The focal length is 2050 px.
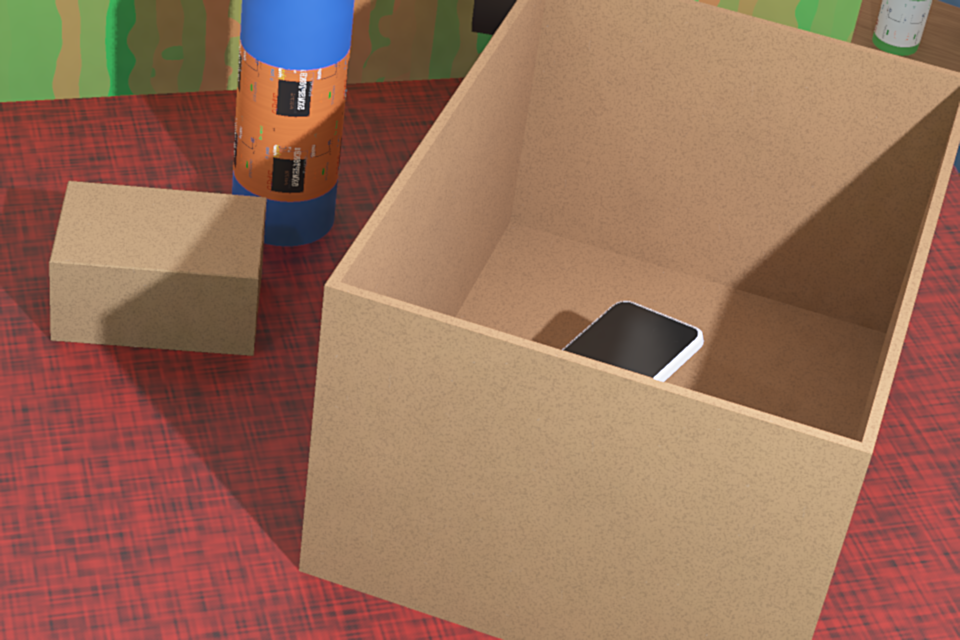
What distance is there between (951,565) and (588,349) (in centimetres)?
26.8

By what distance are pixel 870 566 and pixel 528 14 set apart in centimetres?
42.5

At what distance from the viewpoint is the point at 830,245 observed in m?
1.449

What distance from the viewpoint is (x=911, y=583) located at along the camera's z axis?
128.6cm

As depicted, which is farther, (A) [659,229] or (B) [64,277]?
(A) [659,229]

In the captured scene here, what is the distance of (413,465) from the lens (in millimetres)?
1150

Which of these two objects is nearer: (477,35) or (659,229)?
(659,229)

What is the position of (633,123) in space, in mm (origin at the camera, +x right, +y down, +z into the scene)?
(108, -138, 1443)

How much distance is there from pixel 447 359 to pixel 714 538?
0.174m

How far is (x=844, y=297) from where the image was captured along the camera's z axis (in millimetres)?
1470

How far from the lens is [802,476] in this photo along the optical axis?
3.491 ft

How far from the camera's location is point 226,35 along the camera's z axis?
1.655 metres

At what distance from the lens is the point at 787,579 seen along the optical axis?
1.109 m

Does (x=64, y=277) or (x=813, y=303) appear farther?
(x=813, y=303)

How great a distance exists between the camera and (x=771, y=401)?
1.403 metres

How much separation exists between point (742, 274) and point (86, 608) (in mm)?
552

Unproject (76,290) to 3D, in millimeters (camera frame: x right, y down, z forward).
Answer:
(-264, -19, 1340)
